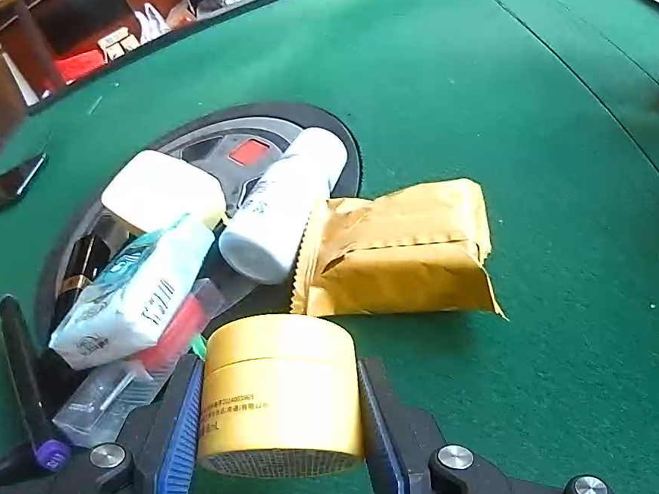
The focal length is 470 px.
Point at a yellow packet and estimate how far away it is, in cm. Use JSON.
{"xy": [397, 248], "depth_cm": 15.7}
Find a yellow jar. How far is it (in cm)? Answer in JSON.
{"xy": [280, 391], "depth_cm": 9.6}
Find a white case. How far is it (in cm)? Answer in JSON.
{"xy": [161, 193], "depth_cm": 23.5}
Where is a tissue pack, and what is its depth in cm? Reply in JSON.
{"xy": [132, 293], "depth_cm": 16.5}
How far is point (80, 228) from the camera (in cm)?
32.4
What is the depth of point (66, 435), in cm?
16.1
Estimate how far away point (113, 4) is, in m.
1.969
